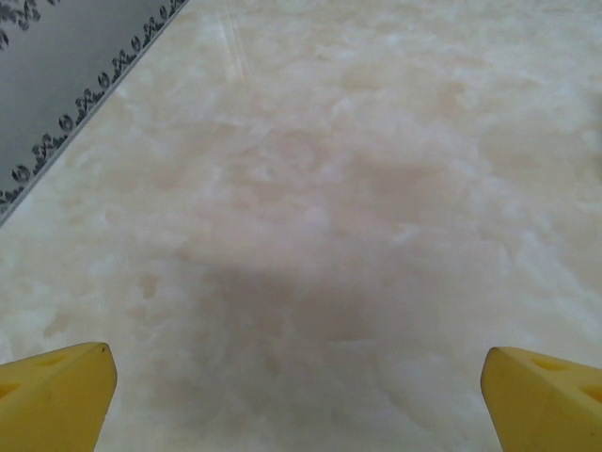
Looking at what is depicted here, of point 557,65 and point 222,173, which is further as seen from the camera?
point 557,65

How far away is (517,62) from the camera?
0.854 ft

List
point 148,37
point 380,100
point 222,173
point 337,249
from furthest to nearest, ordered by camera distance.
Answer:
point 148,37
point 380,100
point 222,173
point 337,249

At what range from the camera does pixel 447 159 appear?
22.0 cm

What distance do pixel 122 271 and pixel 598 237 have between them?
248 mm

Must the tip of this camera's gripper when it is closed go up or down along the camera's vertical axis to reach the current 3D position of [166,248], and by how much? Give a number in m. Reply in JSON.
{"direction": "up", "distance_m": 0.024}

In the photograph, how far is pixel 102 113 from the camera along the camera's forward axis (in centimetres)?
26.9

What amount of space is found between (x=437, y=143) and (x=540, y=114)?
0.07 metres

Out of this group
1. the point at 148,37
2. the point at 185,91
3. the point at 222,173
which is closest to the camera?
the point at 222,173

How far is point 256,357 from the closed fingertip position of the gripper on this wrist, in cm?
8.2

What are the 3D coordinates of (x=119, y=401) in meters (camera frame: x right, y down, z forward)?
(-0.078, 0.077, 0.164)

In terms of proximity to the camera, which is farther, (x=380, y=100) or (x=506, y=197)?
(x=380, y=100)

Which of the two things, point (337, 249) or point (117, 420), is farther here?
point (337, 249)

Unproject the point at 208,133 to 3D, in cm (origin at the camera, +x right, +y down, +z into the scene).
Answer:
(-5.8, -6.4, 24.9)

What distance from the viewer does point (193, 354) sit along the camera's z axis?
0.565 ft

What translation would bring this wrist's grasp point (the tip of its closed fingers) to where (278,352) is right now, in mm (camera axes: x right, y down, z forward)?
(-8, 22, 76)

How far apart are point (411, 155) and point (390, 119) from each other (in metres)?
0.03

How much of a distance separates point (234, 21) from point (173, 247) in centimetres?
22.2

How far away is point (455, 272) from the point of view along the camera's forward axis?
0.18 m

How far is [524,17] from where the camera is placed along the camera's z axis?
287mm

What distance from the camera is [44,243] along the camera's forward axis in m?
0.21

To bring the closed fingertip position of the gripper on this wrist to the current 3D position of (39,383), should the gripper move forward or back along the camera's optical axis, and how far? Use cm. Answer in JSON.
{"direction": "back", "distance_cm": 2.4}

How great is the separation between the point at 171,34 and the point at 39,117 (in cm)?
12.9

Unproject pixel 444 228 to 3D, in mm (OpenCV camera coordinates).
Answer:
(80, 0, 196)

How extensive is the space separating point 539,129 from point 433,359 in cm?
16.2

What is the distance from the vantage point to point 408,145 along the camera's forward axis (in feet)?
0.75

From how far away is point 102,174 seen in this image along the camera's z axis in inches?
9.33
